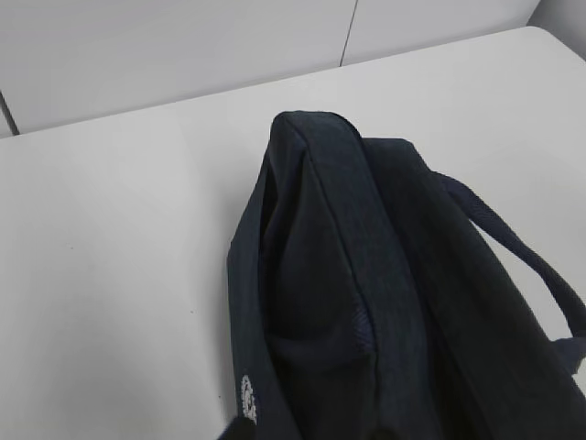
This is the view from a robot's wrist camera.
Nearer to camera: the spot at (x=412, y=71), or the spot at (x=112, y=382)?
spot at (x=112, y=382)
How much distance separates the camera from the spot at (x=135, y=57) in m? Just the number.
0.468
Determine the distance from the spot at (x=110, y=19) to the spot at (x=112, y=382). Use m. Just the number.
0.320
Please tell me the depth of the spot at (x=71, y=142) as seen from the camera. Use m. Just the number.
0.476
